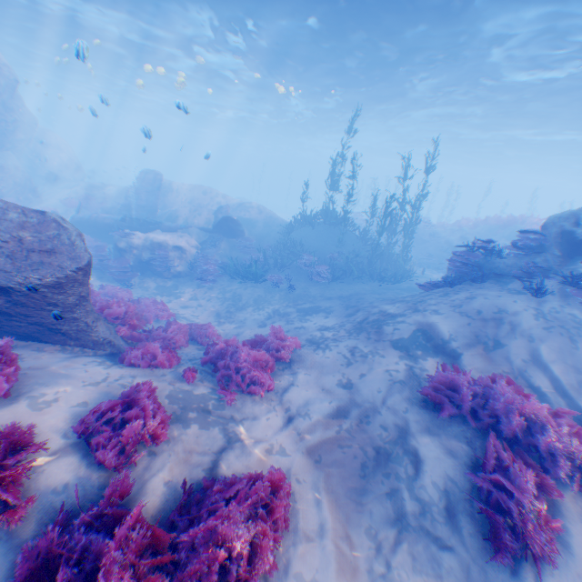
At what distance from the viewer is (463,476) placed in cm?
449

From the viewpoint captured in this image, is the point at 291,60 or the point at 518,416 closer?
the point at 518,416

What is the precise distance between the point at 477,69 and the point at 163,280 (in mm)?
23071

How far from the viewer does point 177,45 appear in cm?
2119

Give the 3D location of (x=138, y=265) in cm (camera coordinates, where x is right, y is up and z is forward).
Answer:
(-811, 138, 1549)

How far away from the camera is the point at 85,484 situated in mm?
3438

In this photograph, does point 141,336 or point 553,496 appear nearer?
point 553,496

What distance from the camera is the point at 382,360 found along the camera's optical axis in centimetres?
708

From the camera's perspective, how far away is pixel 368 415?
223 inches

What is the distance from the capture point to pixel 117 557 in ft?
8.54

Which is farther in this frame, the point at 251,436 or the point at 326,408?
the point at 326,408

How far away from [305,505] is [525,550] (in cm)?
277

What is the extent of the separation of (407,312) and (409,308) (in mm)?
311

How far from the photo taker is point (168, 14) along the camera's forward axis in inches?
677

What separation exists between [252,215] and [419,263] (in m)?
12.7

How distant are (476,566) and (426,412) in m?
2.16

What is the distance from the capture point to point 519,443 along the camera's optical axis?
469 centimetres

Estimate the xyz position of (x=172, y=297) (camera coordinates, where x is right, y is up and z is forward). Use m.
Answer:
(-5.87, -0.34, 14.40)

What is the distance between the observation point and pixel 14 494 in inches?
112

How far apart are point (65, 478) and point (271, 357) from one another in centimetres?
470

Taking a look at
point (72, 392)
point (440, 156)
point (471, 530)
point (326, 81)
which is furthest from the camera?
point (440, 156)

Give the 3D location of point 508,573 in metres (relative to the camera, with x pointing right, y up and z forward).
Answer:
(2.73, -3.54, 3.65)

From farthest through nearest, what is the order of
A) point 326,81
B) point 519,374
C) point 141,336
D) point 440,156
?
1. point 440,156
2. point 326,81
3. point 141,336
4. point 519,374
